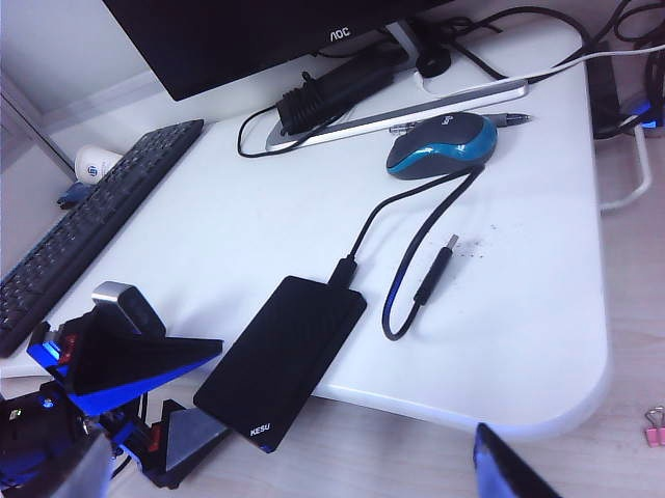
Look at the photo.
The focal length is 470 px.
**How far across, left or right, is the portable hard drive from the jaws? Answer in millimeters.**
32 millimeters left.

**Fingertips to the mouse: how far? Answer in millimeters.**
324 millimeters.

**What is the forward (approach-axis) distance from the jaw tips to the portable hard drive? Answer in millimeters.**
166 millimeters.

